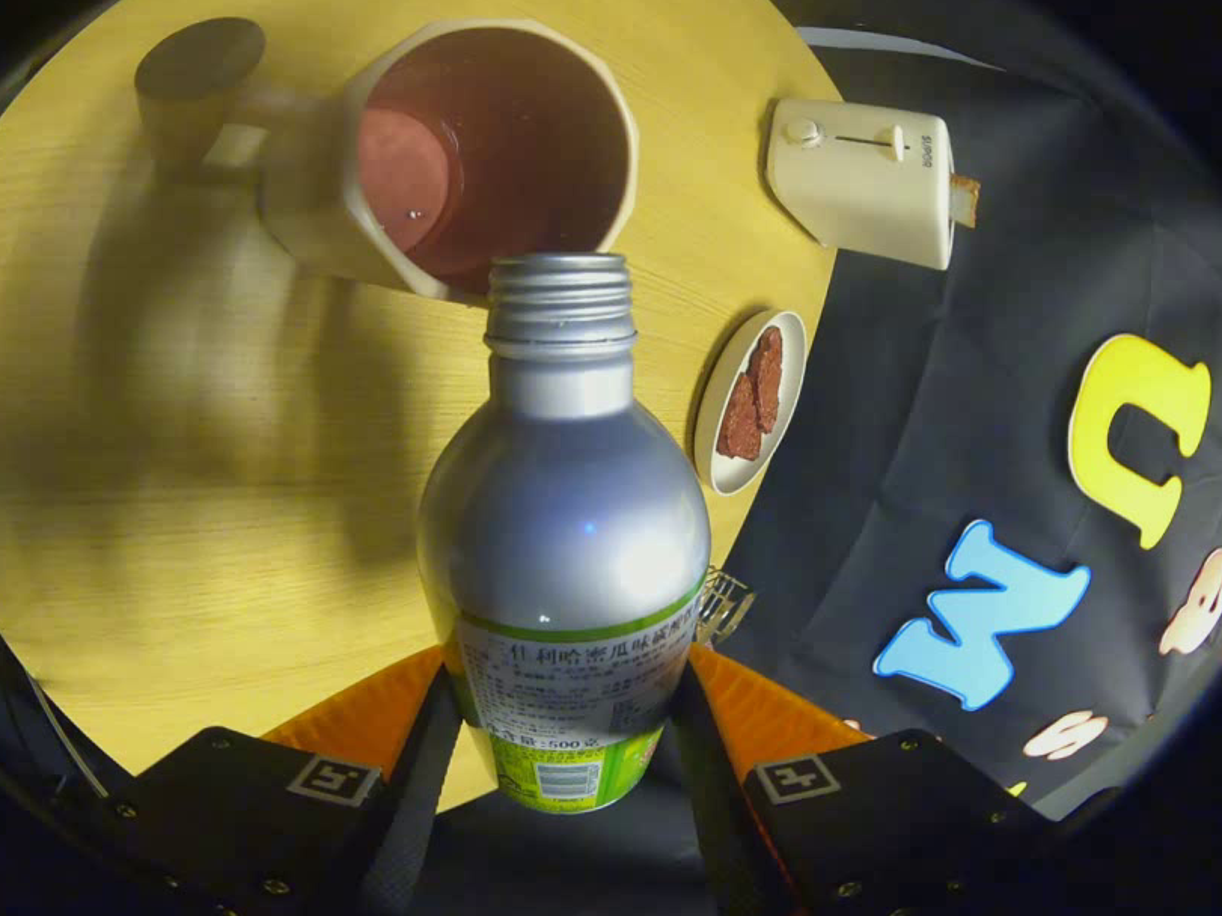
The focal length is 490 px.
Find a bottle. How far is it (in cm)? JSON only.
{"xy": [564, 509], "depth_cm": 8.1}
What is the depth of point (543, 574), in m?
0.08
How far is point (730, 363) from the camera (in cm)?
38.7
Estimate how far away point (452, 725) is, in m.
0.12
